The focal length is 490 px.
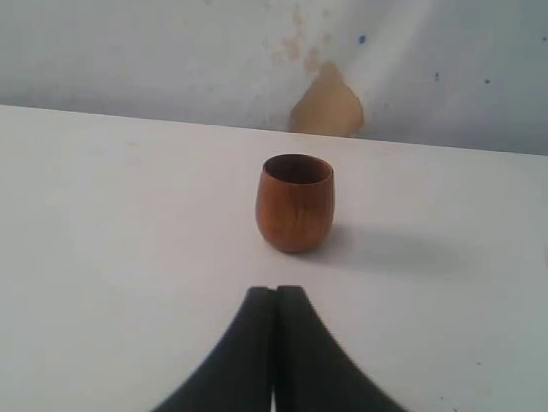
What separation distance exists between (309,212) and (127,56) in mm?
449

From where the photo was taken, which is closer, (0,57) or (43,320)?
(43,320)

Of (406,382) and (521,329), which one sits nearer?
(406,382)

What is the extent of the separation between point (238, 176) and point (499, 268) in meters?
0.300

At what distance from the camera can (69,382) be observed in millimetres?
323

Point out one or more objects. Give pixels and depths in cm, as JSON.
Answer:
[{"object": "round brown wooden cup", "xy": [295, 203], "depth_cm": 42.3}]

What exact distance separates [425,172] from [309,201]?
27.8cm

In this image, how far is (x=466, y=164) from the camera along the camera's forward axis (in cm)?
67.5

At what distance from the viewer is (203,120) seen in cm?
76.6

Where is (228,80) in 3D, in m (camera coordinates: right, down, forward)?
(-0.069, -0.188, 0.728)

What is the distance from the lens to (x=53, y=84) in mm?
758

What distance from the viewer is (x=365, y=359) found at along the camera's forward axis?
35.7cm

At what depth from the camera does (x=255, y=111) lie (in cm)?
75.0

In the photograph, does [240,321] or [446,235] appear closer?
[240,321]

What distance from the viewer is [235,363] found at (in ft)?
0.269

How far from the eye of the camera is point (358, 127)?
0.746 meters

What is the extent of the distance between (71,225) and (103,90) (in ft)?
1.135

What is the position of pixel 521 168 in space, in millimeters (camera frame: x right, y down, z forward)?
(333, -51, 671)
